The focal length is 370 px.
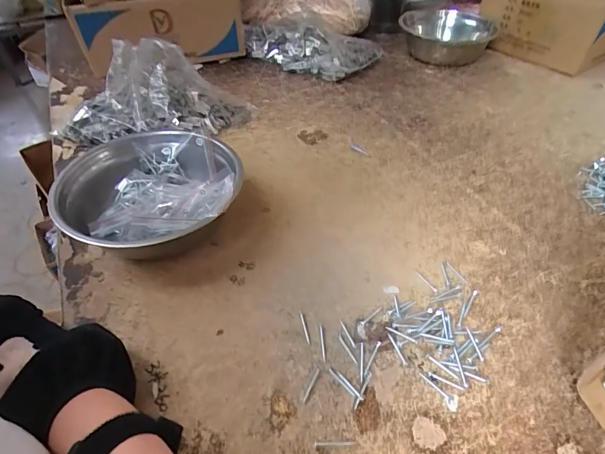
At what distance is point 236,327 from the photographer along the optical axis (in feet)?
1.203

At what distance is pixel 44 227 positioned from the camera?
1421mm

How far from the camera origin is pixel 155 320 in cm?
37.1

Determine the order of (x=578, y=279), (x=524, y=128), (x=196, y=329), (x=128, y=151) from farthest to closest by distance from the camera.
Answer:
1. (x=524, y=128)
2. (x=128, y=151)
3. (x=578, y=279)
4. (x=196, y=329)

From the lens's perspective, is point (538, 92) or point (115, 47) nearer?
point (115, 47)

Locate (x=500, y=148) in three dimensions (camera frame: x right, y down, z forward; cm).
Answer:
(31.6, -12.5, 59.4)

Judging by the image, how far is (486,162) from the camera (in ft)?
1.859

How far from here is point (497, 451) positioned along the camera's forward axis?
292mm

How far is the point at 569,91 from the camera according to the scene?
0.720 m

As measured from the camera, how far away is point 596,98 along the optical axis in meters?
0.707

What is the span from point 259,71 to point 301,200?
0.411m

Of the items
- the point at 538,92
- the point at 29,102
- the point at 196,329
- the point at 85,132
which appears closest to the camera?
the point at 196,329

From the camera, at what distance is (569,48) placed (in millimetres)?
731

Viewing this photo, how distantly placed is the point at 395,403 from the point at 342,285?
4.98 inches

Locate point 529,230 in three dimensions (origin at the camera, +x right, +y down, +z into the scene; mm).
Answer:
(284, 5, 465)

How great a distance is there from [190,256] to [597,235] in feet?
1.623

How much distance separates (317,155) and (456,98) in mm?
333

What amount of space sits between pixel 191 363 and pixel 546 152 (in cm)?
58.8

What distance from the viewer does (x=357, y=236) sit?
46.6 cm

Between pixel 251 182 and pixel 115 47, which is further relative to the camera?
pixel 115 47

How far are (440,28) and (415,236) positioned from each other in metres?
0.665

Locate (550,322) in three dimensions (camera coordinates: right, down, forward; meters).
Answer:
(0.249, 0.096, 0.374)
